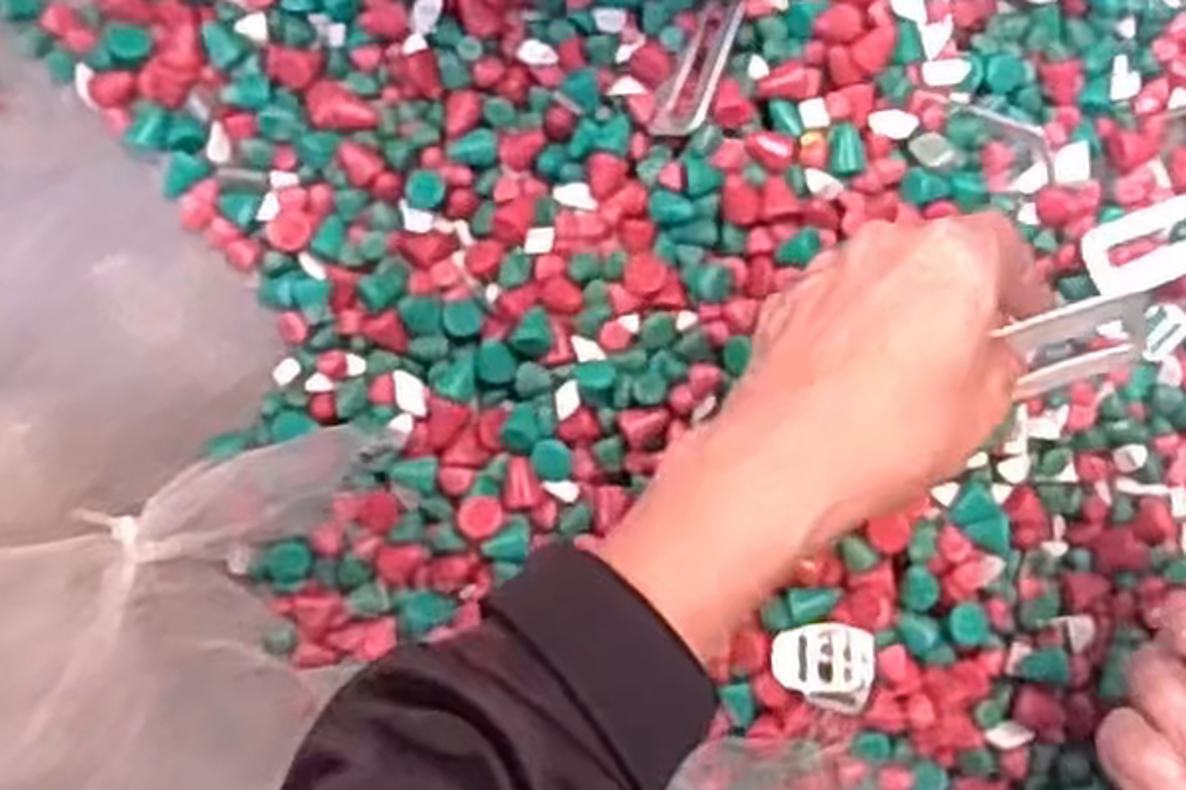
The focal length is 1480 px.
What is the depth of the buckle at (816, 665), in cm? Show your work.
Opposite edges: (769, 665), (876, 665)
Physical size ≈ 3.6 cm
Size in the image = 876 − 769 = 107 px
Depth = focal length × physical size / size in the image = 1480 × 3.6 / 107 = 49.8 cm
